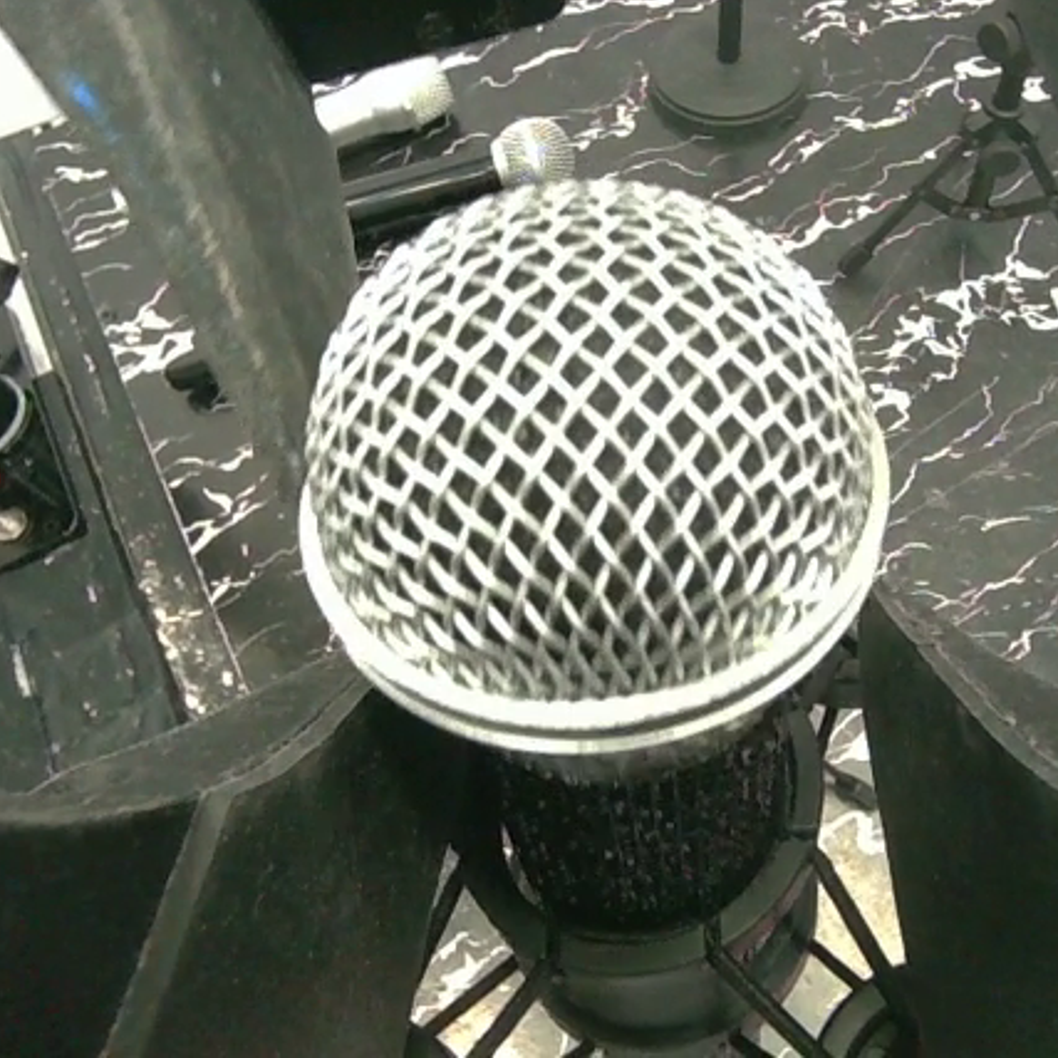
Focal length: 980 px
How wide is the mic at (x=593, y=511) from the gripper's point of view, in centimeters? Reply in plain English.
In reality, the mic at (x=593, y=511) is 5.6 centimeters wide.
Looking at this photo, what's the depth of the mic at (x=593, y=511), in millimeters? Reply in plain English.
The mic at (x=593, y=511) sits 81 millimeters from the camera.
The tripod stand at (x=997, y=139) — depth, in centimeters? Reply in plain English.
The estimated depth of the tripod stand at (x=997, y=139) from the camera is 53.8 centimeters.
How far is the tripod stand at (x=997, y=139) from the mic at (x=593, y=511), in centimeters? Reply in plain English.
The vector from the tripod stand at (x=997, y=139) to the mic at (x=593, y=511) has a length of 52.8 centimeters.
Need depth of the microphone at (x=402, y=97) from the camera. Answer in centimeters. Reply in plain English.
The depth of the microphone at (x=402, y=97) is 64.6 centimeters.
